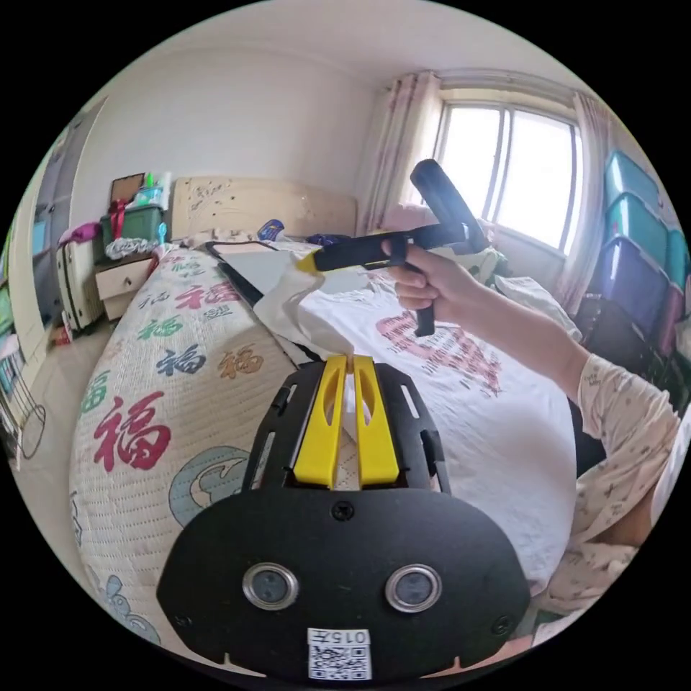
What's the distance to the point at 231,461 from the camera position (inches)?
8.6

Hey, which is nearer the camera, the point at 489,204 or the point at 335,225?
point at 489,204

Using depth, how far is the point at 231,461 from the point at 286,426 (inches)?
8.7

